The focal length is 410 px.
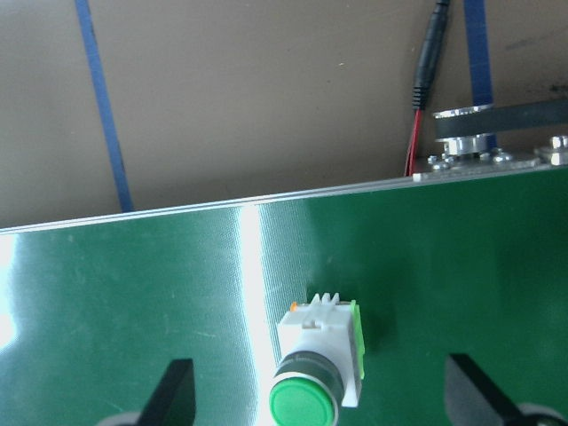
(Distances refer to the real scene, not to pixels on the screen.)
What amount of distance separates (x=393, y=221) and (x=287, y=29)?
137 mm

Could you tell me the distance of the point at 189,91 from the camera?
272 millimetres

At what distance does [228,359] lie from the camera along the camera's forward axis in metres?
0.229

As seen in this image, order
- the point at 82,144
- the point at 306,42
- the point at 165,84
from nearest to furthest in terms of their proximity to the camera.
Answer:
1. the point at 306,42
2. the point at 165,84
3. the point at 82,144

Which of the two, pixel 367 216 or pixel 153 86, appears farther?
pixel 153 86

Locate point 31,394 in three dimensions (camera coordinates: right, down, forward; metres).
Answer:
(-0.173, 0.123, 0.276)

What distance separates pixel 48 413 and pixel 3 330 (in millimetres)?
63

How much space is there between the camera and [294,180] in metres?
0.265

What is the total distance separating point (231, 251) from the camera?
21.5 cm

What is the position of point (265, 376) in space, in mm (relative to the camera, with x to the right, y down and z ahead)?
(-12, 90, 224)

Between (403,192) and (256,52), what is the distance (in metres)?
0.135

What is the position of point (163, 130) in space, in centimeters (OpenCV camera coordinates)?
(-8.5, -5.6, 28.3)

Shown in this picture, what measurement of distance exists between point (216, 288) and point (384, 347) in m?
0.092

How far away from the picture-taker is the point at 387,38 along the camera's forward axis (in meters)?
0.232

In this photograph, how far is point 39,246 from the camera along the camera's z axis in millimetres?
249

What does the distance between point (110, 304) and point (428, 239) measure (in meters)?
0.184

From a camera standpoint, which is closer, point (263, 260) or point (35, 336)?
point (263, 260)

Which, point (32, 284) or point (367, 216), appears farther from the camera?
point (32, 284)

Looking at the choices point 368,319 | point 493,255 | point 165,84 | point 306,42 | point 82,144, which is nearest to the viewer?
point 493,255

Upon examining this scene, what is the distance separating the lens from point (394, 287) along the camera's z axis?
7.64 inches

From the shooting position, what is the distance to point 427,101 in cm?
23.3

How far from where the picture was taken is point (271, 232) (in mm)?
206

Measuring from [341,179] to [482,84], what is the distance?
94mm
